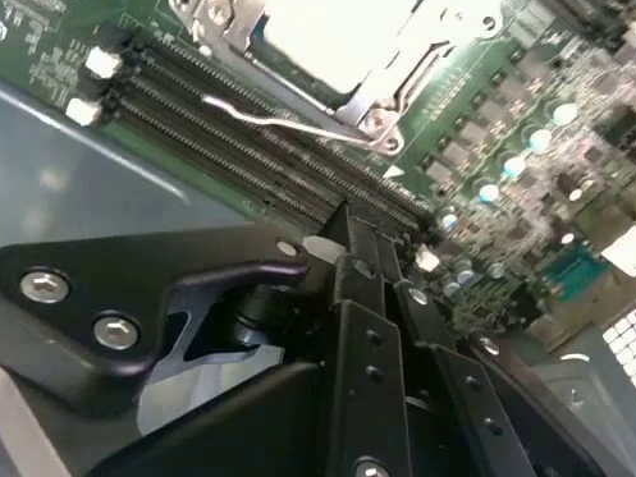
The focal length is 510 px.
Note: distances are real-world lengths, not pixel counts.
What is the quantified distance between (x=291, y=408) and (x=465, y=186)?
0.167 metres

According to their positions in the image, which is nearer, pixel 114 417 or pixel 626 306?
pixel 114 417

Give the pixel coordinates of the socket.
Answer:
(398,85)

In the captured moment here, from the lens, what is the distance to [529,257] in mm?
242

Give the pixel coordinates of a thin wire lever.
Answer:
[302, 127]

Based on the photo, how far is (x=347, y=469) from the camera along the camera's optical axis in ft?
0.206

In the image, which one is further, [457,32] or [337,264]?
[457,32]

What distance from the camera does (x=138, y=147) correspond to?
8.21 inches

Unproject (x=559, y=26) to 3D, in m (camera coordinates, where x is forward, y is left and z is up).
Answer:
(0.188, -0.090, 0.079)

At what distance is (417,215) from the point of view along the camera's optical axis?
0.230m

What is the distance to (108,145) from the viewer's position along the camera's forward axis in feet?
0.680

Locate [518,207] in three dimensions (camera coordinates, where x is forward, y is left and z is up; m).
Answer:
(0.228, -0.091, 0.014)

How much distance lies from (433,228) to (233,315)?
14.4 centimetres

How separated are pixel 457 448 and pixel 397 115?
148mm

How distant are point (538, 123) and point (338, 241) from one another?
4.49 inches

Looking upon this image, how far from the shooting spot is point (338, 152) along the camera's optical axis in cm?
21.1

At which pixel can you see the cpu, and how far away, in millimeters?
(328,13), 179 millimeters

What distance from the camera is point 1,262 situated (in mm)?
72

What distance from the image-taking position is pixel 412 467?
0.075 meters

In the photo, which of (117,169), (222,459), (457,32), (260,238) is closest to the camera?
(222,459)
